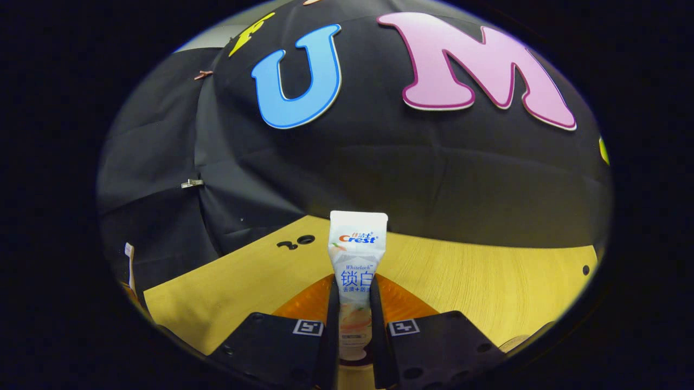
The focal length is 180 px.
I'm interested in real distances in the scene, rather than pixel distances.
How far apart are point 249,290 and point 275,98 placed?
52.9 cm

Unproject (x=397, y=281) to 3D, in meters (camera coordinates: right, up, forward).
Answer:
(0.094, -0.177, 0.289)

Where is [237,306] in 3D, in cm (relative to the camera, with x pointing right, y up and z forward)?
(-21.4, -23.3, 22.0)

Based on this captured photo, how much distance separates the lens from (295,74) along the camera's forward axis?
30.1cm

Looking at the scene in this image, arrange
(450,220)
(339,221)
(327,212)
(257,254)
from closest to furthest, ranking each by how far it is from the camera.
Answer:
(339,221)
(450,220)
(257,254)
(327,212)

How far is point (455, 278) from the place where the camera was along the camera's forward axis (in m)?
0.256

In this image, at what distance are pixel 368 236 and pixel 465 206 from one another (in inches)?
11.28

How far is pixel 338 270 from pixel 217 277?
398 mm

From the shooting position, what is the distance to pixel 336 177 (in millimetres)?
438

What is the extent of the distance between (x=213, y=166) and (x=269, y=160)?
0.310 metres

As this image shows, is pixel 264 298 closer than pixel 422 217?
Yes

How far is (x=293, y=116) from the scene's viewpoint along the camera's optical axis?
1.222ft

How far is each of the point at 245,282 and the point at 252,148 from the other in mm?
453

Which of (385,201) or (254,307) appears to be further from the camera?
(385,201)

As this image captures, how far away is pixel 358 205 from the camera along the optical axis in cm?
45.8

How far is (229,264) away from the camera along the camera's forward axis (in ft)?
1.165

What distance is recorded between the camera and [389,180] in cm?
36.4

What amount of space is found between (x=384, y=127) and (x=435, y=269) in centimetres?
33.7

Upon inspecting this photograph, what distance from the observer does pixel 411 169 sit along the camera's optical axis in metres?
0.322

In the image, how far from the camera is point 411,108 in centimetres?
25.0

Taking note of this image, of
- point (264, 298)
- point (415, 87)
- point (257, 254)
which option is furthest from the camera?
point (257, 254)

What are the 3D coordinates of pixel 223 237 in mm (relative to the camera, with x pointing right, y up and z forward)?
(-575, -196, 631)

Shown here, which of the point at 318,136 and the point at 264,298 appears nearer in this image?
the point at 264,298
